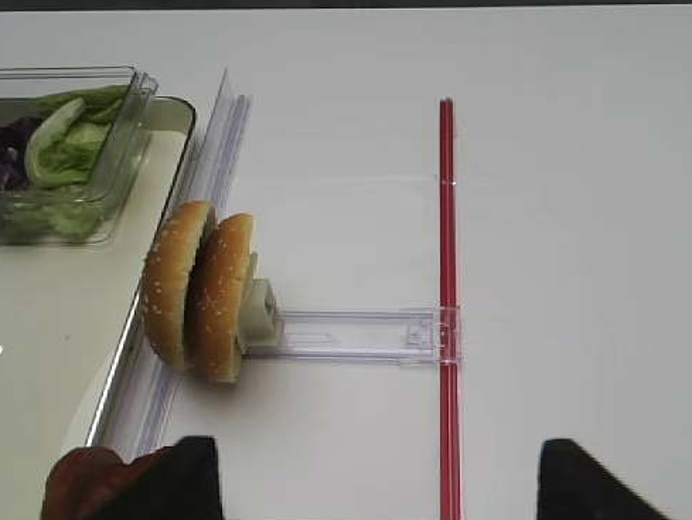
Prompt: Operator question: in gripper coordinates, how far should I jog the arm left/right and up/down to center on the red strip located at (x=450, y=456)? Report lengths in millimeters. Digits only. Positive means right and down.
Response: 39, 137

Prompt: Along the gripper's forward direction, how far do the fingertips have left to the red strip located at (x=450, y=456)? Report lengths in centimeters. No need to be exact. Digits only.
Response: 21

